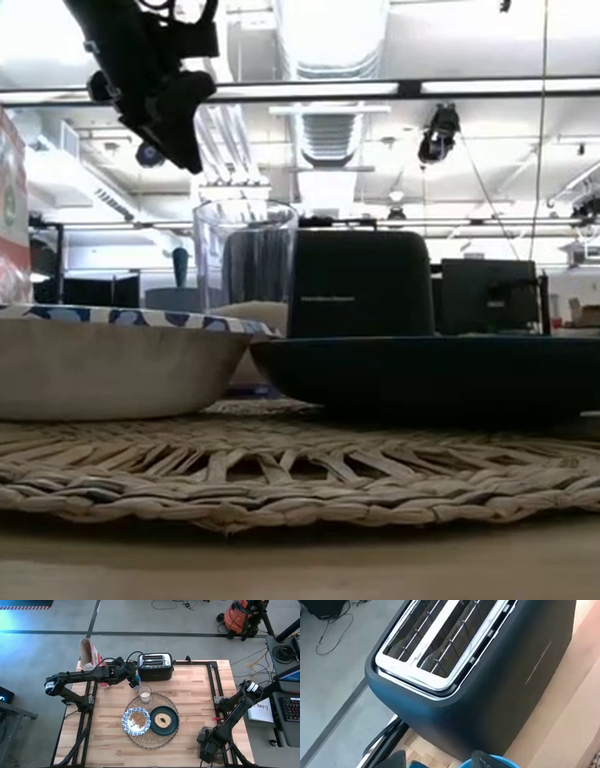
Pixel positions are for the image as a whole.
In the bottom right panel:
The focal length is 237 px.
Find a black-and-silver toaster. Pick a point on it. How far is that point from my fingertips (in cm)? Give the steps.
Where the fingertips would meet: at (439, 760), depth ≈ 11.0 cm
Black-and-silver toaster: at (475, 680), depth ≈ 18.4 cm
Ahead = object depth - fingertip depth = 18.4 - 11.0 = 7.4 cm
Right of the fingertips ≈ 3.4 cm
Down from the fingertips ≈ -4.9 cm
Distance = sqrt(ahead^2 + right^2 + down^2) = sqrt(7.4^2 + 3.4^2 + (-4.9)^2) = 9.5 cm
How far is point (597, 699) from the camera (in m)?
0.30
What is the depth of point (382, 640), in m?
0.24
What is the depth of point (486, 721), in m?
0.22
